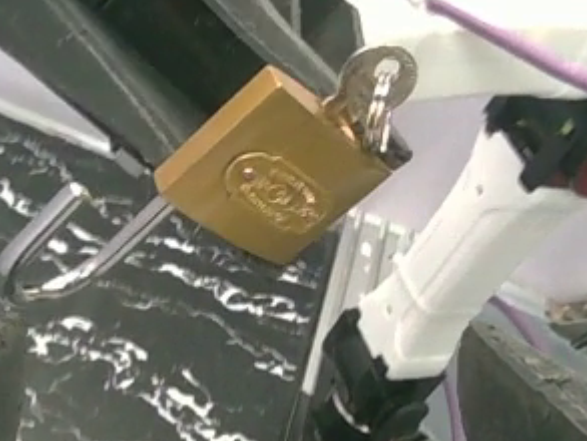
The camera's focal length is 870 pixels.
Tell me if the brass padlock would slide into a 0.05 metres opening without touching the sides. yes
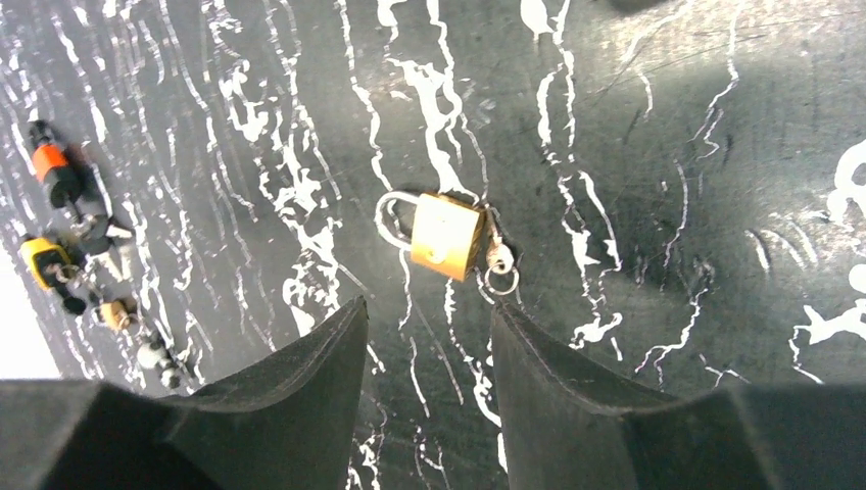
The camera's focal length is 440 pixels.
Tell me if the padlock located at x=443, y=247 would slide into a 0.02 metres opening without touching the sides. no
